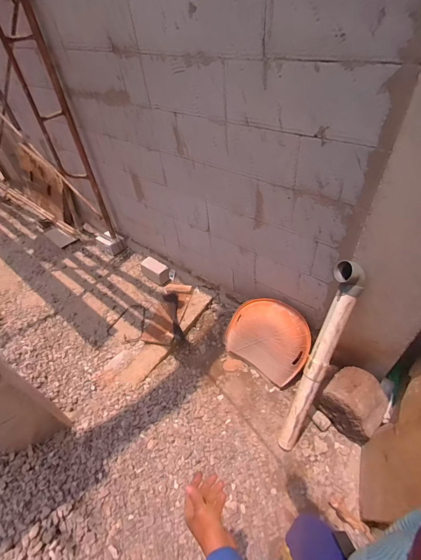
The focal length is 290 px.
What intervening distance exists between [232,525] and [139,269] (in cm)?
172.7

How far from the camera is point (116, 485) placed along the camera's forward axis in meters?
1.11

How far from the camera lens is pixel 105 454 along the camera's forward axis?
3.900ft

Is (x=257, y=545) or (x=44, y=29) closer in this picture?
(x=257, y=545)

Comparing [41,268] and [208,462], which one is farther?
[41,268]

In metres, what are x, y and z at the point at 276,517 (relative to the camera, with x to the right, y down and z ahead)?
(0.256, 0.931, 1.127)

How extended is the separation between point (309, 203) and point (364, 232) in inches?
8.94

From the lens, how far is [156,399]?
152.5 centimetres

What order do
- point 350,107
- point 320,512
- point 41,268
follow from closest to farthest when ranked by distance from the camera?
point 350,107 → point 320,512 → point 41,268

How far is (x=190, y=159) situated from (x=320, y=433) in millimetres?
1423

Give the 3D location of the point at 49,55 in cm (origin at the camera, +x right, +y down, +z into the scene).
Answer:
(-86.4, -121.2, 155.2)

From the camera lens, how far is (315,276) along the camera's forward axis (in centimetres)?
128.8

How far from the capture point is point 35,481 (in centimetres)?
101.6

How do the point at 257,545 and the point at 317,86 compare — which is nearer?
the point at 317,86

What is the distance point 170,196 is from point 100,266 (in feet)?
3.50

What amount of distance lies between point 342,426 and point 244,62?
1.50 m

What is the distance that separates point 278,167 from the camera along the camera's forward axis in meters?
1.07

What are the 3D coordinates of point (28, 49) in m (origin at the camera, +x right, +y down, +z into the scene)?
(-1.024, -1.303, 1.626)

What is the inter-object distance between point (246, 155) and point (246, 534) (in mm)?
1426

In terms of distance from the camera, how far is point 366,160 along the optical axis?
84.7 cm

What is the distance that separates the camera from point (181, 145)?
1357 millimetres

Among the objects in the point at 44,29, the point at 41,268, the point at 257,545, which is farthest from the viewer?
the point at 41,268

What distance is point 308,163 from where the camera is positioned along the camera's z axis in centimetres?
97.8
